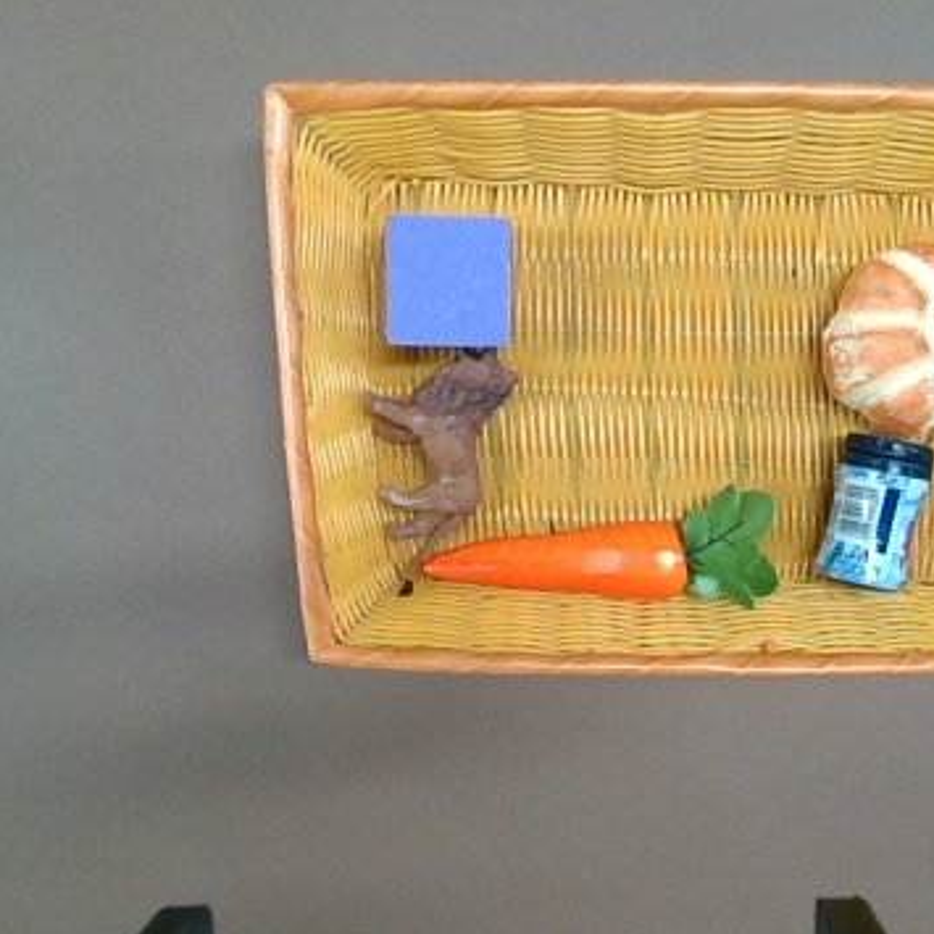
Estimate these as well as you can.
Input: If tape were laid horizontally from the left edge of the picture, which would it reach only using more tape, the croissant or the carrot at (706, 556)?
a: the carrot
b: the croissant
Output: b
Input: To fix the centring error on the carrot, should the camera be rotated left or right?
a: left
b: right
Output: b
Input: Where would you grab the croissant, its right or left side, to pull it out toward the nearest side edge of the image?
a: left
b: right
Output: b
